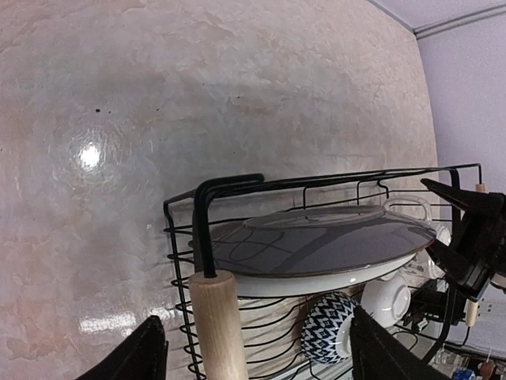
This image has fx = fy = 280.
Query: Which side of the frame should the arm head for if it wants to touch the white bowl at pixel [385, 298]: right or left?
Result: right
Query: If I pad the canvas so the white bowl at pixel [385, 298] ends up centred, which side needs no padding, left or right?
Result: left
